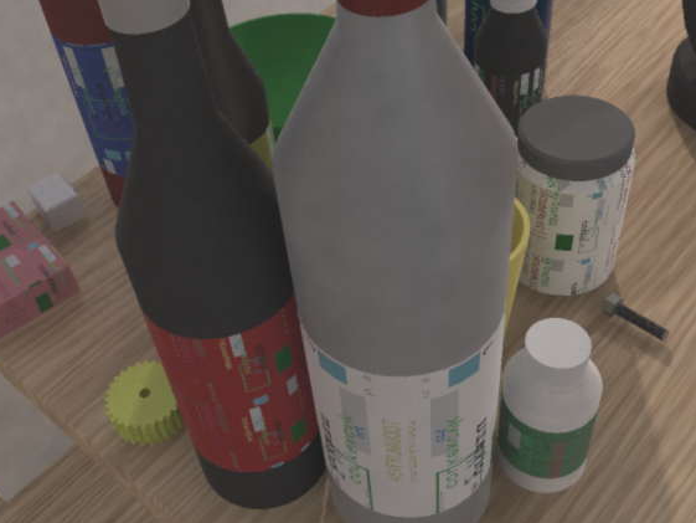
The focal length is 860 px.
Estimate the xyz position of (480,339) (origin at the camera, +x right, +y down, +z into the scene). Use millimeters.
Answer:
(52, 31, 339)

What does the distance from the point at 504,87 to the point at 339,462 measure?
307 mm

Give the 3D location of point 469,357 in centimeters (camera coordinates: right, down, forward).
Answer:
(4.8, 3.7, 34.1)

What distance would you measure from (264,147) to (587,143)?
0.187 meters

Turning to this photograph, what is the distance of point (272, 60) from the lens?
2.432 feet

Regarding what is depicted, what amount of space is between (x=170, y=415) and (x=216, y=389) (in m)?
0.119

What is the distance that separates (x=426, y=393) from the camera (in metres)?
0.345

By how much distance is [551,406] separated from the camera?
1.362 feet

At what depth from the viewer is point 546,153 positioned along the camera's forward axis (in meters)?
0.485

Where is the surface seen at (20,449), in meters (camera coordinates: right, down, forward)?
(-0.470, 0.269, 1.213)

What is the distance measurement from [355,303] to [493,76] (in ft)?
1.095

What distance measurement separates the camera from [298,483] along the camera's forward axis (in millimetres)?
464

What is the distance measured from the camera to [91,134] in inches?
23.68

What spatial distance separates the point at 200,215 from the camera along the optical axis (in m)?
0.326

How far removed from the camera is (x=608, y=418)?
496 mm

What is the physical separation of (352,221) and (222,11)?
0.765ft

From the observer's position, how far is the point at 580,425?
42.4cm
